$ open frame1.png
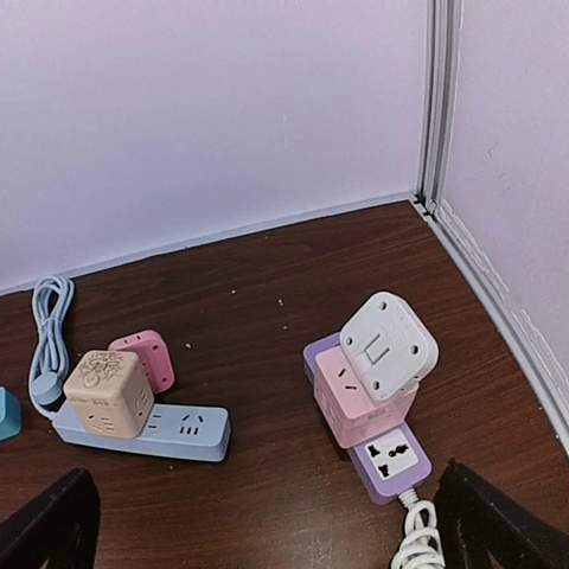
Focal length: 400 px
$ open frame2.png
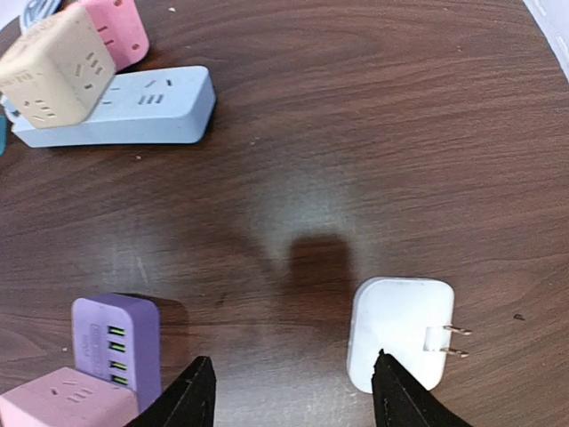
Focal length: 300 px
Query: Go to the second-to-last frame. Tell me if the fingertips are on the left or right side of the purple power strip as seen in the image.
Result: left
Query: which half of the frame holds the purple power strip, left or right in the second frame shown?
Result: left
